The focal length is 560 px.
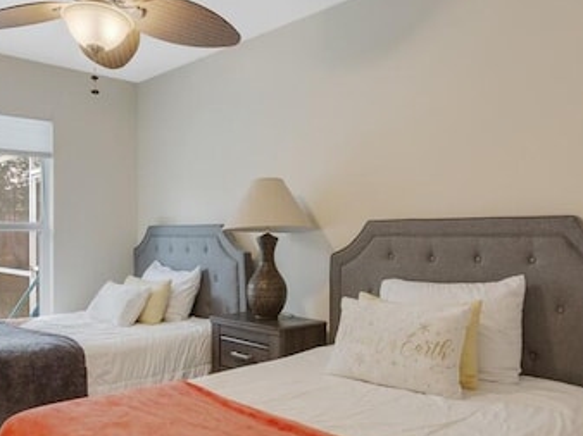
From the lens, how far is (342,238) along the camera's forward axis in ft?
10.5

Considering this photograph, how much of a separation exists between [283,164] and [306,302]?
0.86 m

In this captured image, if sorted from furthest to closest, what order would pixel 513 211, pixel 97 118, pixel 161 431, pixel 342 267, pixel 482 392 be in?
pixel 97 118
pixel 342 267
pixel 513 211
pixel 482 392
pixel 161 431

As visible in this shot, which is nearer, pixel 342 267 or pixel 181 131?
pixel 342 267

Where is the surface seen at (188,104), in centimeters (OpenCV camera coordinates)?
(-78, -85, 418)

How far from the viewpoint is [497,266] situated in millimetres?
2514

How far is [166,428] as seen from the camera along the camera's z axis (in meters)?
1.58

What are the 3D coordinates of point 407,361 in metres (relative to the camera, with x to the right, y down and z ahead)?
(0.41, 0.52, 2.08)

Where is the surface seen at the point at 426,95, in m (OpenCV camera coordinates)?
(0.64, -0.59, 2.86)

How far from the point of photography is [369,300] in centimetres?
246

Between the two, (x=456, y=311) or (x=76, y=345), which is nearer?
(x=456, y=311)

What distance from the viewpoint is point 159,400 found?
1.83 meters

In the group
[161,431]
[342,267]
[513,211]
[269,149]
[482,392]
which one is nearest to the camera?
[161,431]

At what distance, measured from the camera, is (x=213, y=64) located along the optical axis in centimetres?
400

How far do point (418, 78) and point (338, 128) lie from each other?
0.52m

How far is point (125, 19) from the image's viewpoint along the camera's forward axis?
6.84 ft

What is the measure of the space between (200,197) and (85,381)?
170 cm

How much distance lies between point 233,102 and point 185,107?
548 mm

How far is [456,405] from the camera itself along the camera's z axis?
192 centimetres

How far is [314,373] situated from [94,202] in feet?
9.00

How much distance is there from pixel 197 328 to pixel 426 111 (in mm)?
1801

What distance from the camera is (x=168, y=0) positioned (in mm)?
2132

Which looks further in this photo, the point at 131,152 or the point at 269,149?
the point at 131,152
